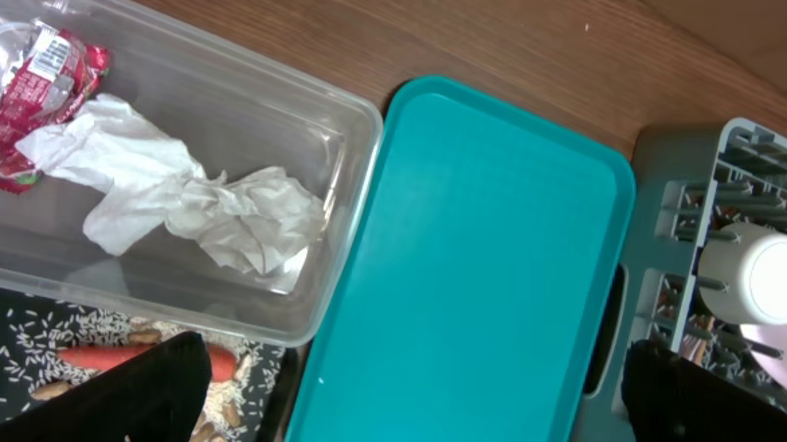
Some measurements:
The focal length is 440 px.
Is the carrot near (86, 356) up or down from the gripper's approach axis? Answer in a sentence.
In the gripper frame, pointing straight at the carrot near (86, 356) requires the gripper to move down.
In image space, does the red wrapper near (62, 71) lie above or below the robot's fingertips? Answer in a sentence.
In the frame, the red wrapper near (62, 71) is above the robot's fingertips.
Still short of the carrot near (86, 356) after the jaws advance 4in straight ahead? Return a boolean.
true
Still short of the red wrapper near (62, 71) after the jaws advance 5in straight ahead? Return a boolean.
true
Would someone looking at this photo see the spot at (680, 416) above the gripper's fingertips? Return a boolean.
False.
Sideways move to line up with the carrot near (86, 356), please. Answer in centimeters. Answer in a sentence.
Relative to the jaws, the side-to-side position of the carrot near (86, 356) is 26.5cm to the left.
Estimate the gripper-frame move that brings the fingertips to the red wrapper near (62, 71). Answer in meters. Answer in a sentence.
The fingertips will meet the red wrapper near (62, 71) after a gripper-frame move of 0.246m to the left, 0.021m up and 0.236m forward.
